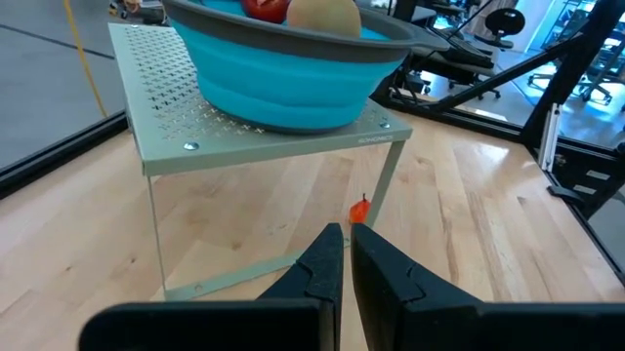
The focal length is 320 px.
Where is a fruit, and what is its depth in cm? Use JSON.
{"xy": [330, 16], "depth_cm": 21.0}
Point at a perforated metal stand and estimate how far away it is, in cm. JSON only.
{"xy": [189, 137], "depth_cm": 21.4}
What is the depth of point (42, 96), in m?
2.175
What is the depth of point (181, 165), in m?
0.198
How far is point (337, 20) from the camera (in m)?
0.211
